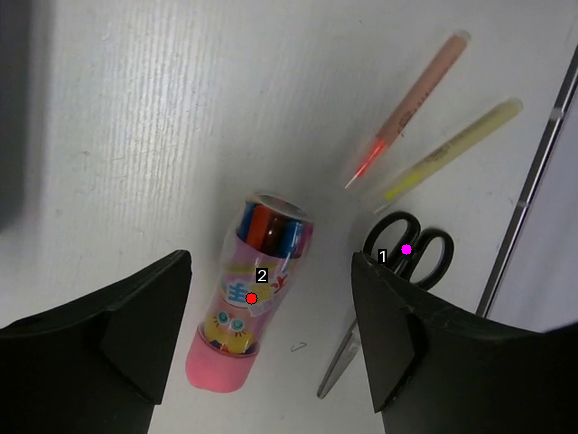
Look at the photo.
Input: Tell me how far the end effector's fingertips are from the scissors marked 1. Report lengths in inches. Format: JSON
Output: {"result_in": 5.2}
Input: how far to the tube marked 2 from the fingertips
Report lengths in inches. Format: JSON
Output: {"result_in": 2.3}
